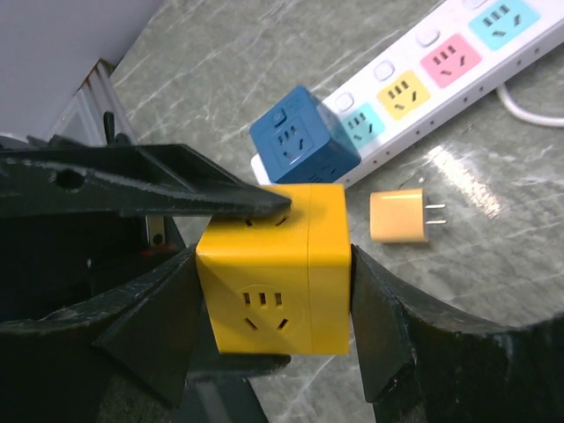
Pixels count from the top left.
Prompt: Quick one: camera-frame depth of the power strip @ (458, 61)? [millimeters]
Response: Approximately 264 millimeters

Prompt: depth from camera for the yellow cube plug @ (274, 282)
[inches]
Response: Approximately 5.1 inches

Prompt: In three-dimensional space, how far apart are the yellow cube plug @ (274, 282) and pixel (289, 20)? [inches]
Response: Approximately 14.9 inches

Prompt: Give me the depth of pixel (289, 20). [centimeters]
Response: Approximately 41.0 centimeters

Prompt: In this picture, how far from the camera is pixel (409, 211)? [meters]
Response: Approximately 0.272 meters

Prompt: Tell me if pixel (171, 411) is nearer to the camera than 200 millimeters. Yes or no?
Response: Yes

